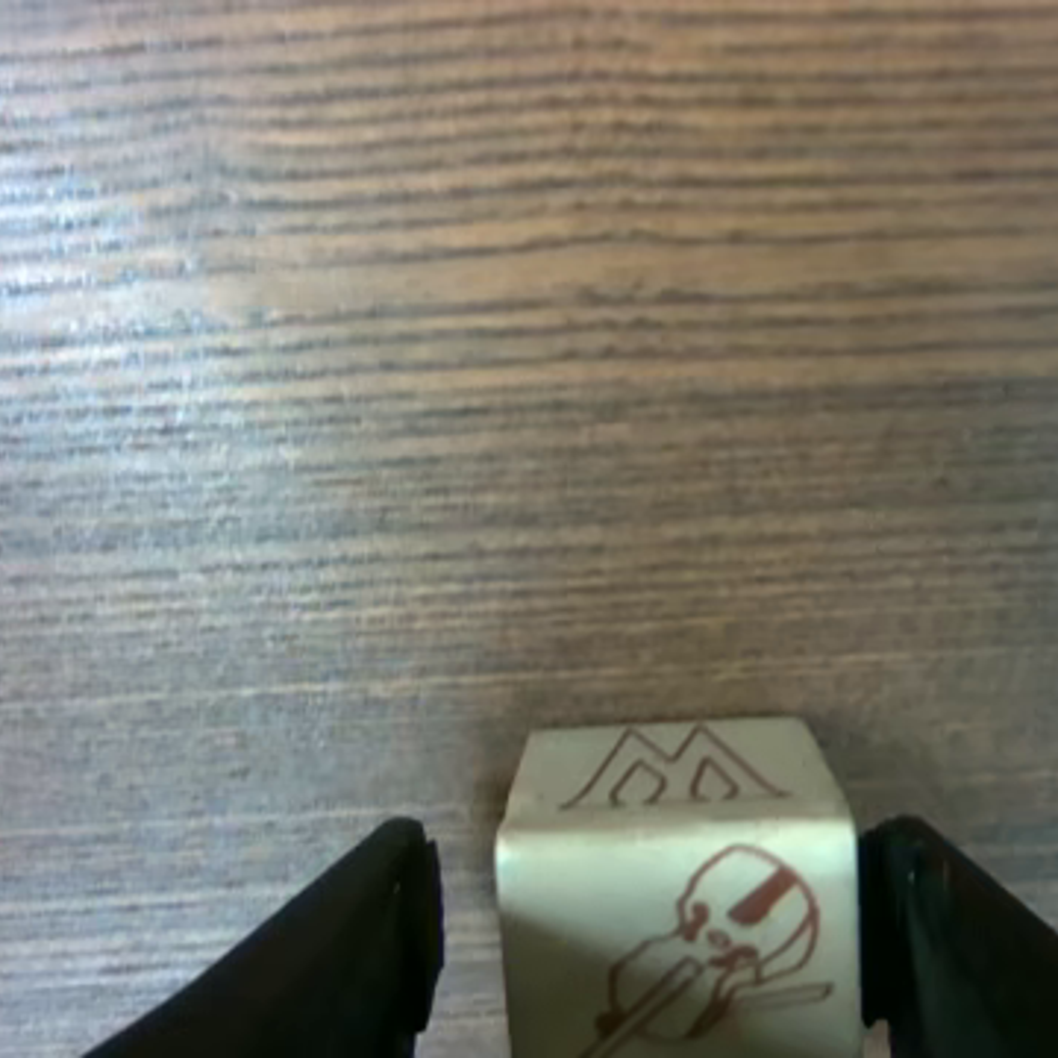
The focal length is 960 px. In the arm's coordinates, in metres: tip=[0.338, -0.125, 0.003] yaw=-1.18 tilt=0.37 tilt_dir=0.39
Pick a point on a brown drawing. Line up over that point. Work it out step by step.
Brown drawing: pixel (692, 980)
Where the gripper would land: (654, 868)
Gap right in the picture ≈ 0.003 m
Gap up in the picture ≈ -0.003 m
Picture right, in the arm's axes = (cos(yaw), sin(yaw)) = (cos(-1.18), sin(-1.18)) = (0.381, -0.925)
Picture up, in the arm's axes = (-sin(yaw), cos(yaw)) = (0.925, 0.381)
Move = gap right × picture right + gap up × picture up = 0.003 × (0.381, -0.925) + (-0.003) × (0.925, 0.381) = (-0.002, -0.004) m
Goal = tip + move = (0.338, -0.125) + (-0.002, -0.004) = (0.336, -0.129) m
Distance to move = √((-0.002)² + (-0.004)²) = 0.004 m
Lined up before the move (within 0.02 m)? 0.004 < 0.02, so yes
